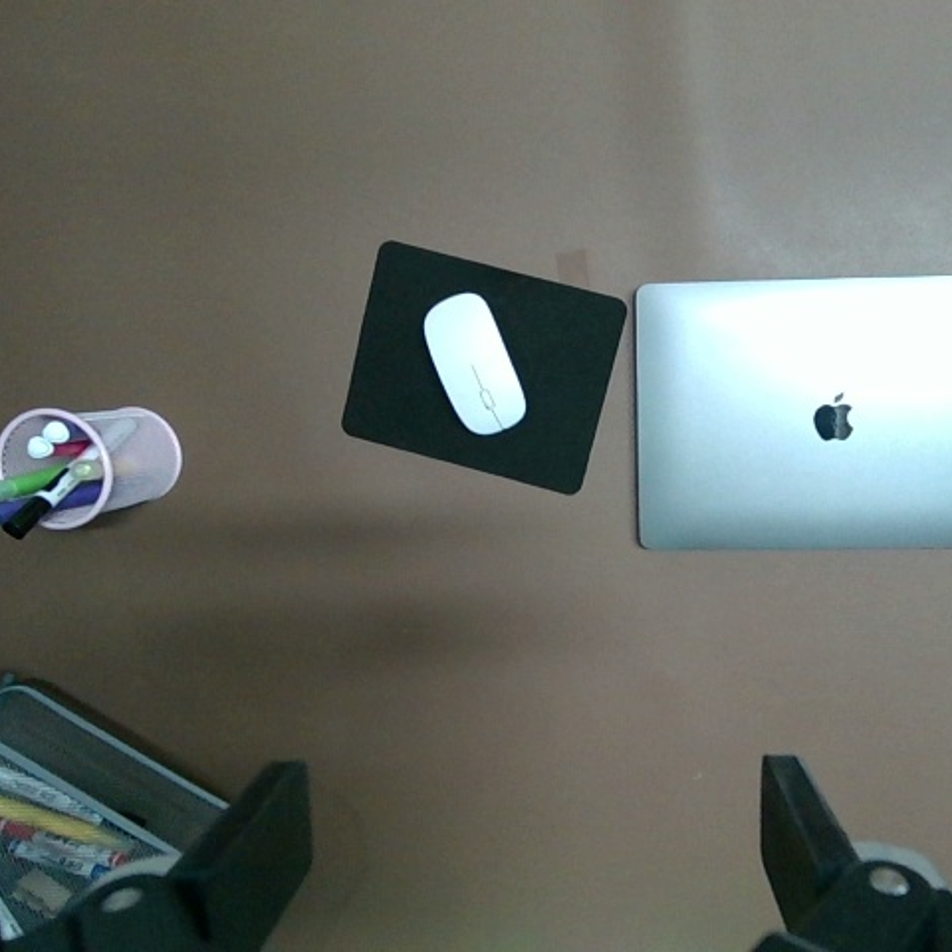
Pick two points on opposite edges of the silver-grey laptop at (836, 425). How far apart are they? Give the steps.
True span ≈ 20.6 cm
Edge pixels: (835, 280), (838, 546)
Span in pixels = √((838 − 835)² + (546 − 280)²) = 266 px
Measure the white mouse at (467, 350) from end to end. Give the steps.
True span ≈ 11.1 cm
Edge pixels: (446, 298), (499, 431)
Span in pixels = √((499 − 446)² + (431 − 298)²) = 143 px
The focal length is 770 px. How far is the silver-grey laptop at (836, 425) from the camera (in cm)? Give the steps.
Depth = focal length × true span ÷ span in pixels = 770 × 20.6 ÷ 266 = 59.6 cm
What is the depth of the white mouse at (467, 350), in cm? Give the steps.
Depth = focal length × true span ÷ span in pixels = 770 × 11.1 ÷ 143 = 59.8 cm
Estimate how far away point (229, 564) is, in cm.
66.1
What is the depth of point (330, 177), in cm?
61.1
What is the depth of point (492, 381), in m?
0.602
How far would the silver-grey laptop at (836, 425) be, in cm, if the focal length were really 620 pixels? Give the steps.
Depth = focal length × true span ÷ span in pixels = 620 × 20.6 ÷ 266 = 48.0 cm
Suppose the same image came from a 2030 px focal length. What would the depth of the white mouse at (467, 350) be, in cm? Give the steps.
Depth = focal length × true span ÷ span in pixels = 2030 × 11.1 ÷ 143 = 157.6 cm
